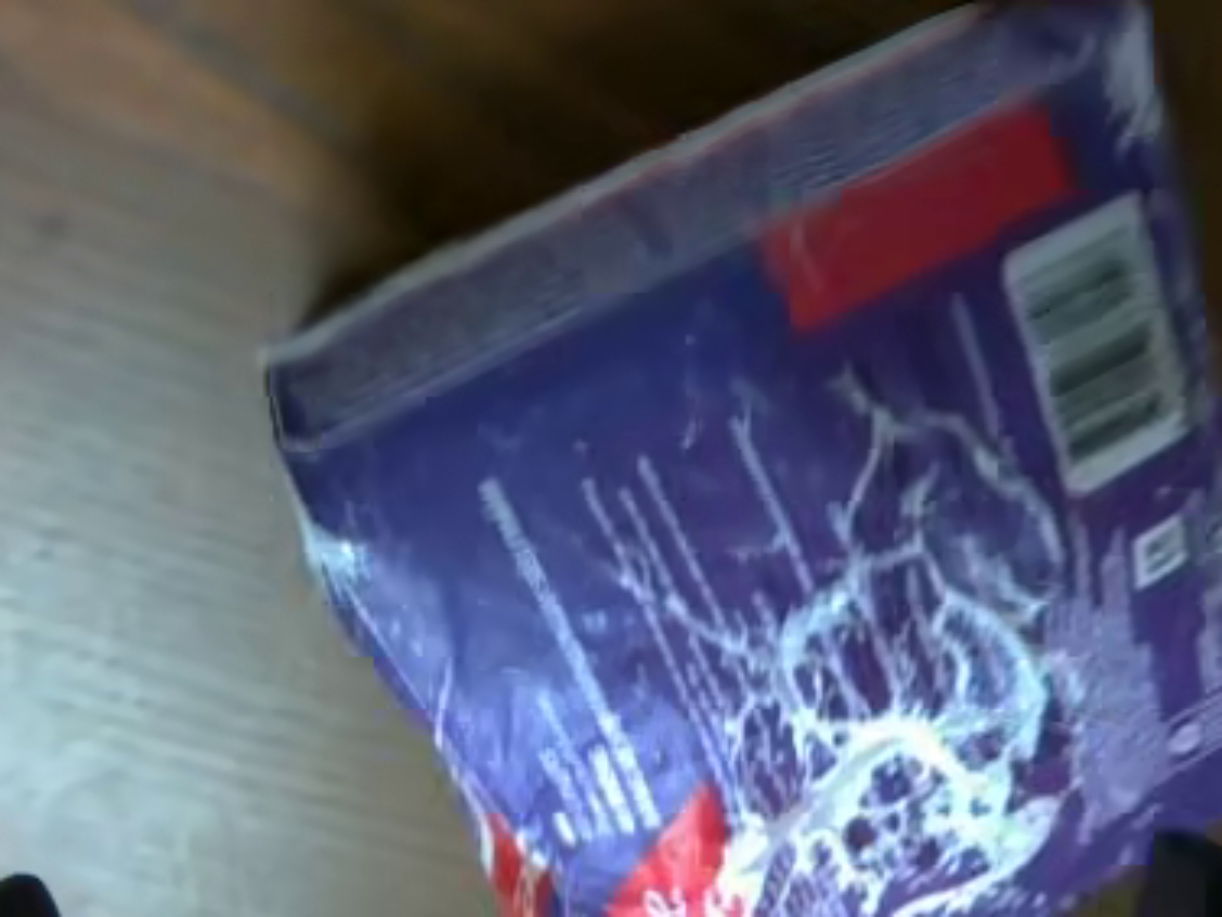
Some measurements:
Q: From where this photo was taken, how far away is the purple packet at (807, 599) in centimetres? Roughly is fine.
A: 13 centimetres
Q: how wide the purple packet at (807, 599) is in centimetres? Roughly is fine.
A: 11 centimetres
Q: How far from the camera would you say the white barcode at (1096, 349) is in centimetres? Roughly is fine.
A: 13 centimetres
